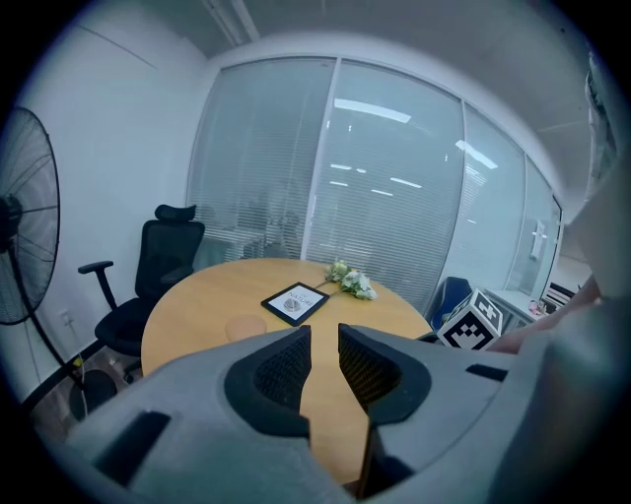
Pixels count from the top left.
Prompt: is the surface at [391, 162] closer than 2000 millimetres to the camera
Response: yes

Prompt: Report the depth value at the surface at [213, 333]. [mm] Just the number.
Response: 300

Prompt: Give the depth of the surface at [227, 191] relative to the camera. [mm] Just the number.
Response: 968

Prompt: Check whether the distance from the camera to the surface at [292, 142] is below 390 millimetres.
Response: no

Prompt: Okay, the surface at [436, 282] versus the surface at [370, 335]: which one's closer to the camera?
Response: surface at [370, 335]

Prompt: What's the camera depth reading for the surface at [233, 147]? [mm] Just the number.
Response: 882

Prompt: Measure the straight-line distance from the surface at [436, 282] to the surface at [370, 335]. [mm] Just the number.
Response: 1308

